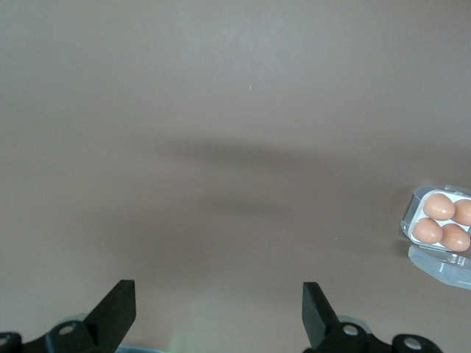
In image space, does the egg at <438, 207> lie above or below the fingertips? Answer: The egg at <438, 207> appears above the fingertips in the camera image.
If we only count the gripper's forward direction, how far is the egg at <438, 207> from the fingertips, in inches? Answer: About 11.3 in.
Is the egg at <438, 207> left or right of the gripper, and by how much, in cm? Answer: I'd say 33.0 cm to the right.
